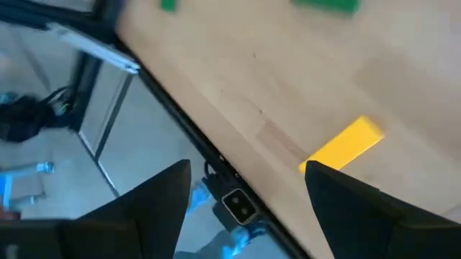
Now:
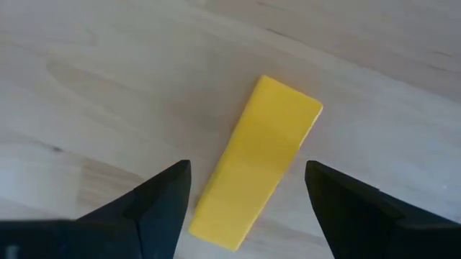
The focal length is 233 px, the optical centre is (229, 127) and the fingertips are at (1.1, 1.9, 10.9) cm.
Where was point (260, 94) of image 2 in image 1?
[355, 124]
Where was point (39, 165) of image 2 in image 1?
[250, 115]
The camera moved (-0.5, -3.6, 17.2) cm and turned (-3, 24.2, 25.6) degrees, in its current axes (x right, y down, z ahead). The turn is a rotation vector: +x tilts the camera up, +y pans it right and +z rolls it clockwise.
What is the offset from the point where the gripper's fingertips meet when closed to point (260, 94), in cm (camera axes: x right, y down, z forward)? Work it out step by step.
Same point in image 1: (355, 124)
Lens distortion: small, but there's too little parallax to triangulate reliably
Depth ≈ 9.8 cm
Right of the camera = (x − centre x) × depth ÷ focal length = (260 − 229) × 9.8 ÷ 233 = 1.3 cm
Down from the camera = (y − centre y) × depth ÷ focal length = (94 − 127) × 9.8 ÷ 233 = -1.4 cm
From the fingertips = (right, down, depth) − fingertips = (1.3, -1.4, 9.8) − (1.1, 1.9, 10.9) = (0.2, -3.3, -1.1) cm
Would closing now pinch that exact spot? no
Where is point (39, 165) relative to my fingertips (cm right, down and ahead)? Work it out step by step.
Same point in image 1: (250, 115)
Lens distortion: small
Without the rotation = (250, 115) rotated by (3, -24.2, -25.6) degrees = (141, 116)
Parallax in x = 141 − 39 = 102 px
Pixels from centre = 141 − 229 = -88 px
Depth = (focal length × move right − pixels from centre × move ahead) ÷ parallax = (233 × (-0.5) − (-88) × 17.2) ÷ 102 = (-116.5 − (-1513.6)) ÷ 102 = 1397.1 ÷ 102 = 13.7 cm
Right of the camera = (x − centre x) × depth ÷ focal length = (39 − 229) × 13.7 ÷ 233 = -11.2 cm
Down from the camera = (y − centre y) × depth ÷ focal length = (165 − 127) × 13.7 ÷ 233 = 2.2 cm
From the fingertips = (right, down, depth) − fingertips = (-11.2, 2.2, 13.7) − (1.1, 1.9, 10.9) = (-12.3, 0.3, 2.8) cm
Would closing now pinch that exact spot? no
